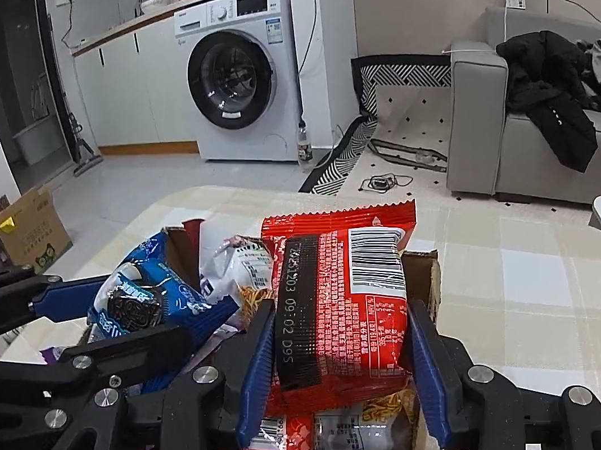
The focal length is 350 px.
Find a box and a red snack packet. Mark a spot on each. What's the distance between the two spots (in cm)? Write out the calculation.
Box: at (420, 266), depth ≈ 21.1 cm
Red snack packet: at (339, 281), depth ≈ 11.9 cm
Difference across the image ≈ 5.0 cm
Depth difference = 21.1 - 11.9 = 9.2 cm
Straight-line distance = √(difference across the image² + depth difference²) = √(5.0² + 9.2²) = 10.5 cm
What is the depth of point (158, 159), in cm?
214.4
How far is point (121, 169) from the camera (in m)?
2.075
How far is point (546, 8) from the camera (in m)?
1.522
